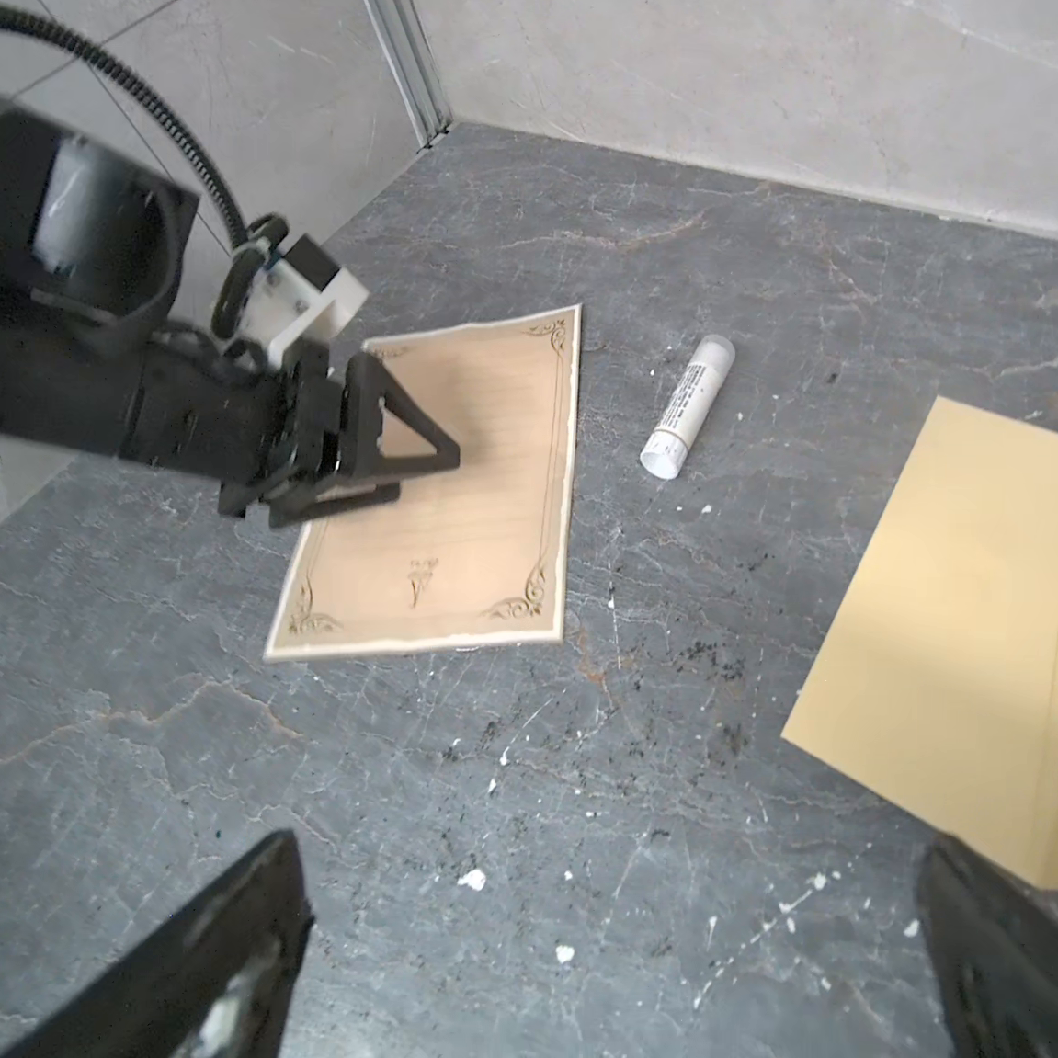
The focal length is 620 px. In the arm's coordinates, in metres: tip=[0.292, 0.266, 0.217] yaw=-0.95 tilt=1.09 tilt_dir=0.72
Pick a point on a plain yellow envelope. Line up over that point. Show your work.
Plain yellow envelope: at (1023, 623)
Where the gripper would land: (694, 932)
Error right in the picture ≈ 0.168 m
Error up in the picture ≈ 0.115 m
Picture right, in the arm's axes = (cos(yaw), sin(yaw)) = (cos(-0.95), sin(-0.95)) = (0.582, -0.813)
Picture up, in the arm's axes = (-sin(yaw), cos(yaw)) = (0.813, 0.582)
Move = error right × picture right + error up × picture up = 0.168 × (0.582, -0.813) + 0.115 × (0.813, 0.582) = (0.191, -0.070) m
Target = tip + move = (0.292, 0.266) + (0.191, -0.070) = (0.483, 0.196) m
Distance to move = √(0.191² + (-0.070)²) = 0.203 m
Already lined up (within 0.02 m)? 0.203 ≥ 0.02, so no
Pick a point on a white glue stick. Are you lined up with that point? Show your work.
White glue stick: at (674, 435)
Where the gripper would land: (694, 932)
Error right in the picture ≈ 0.008 m (measured in the arm's xy plane; from this camera angle, the point appears left of the landing spot)
Error up in the picture ≈ 0.234 m
Picture right, in the arm's axes = (cos(yaw), sin(yaw)) = (cos(-0.95), sin(-0.95)) = (0.582, -0.813)
Picture up, in the arm's axes = (-sin(yaw), cos(yaw)) = (0.813, 0.582)
Move = error right × picture right + error up × picture up = 0.008 × (0.582, -0.813) + 0.234 × (0.813, 0.582) = (0.195, 0.130) m
Target = tip + move = (0.292, 0.266) + (0.195, 0.130) = (0.487, 0.396) m
Distance to move = √(0.195² + 0.130²) = 0.234 m
Lined up (within 0.02 m)? 0.234 ≥ 0.02, so no
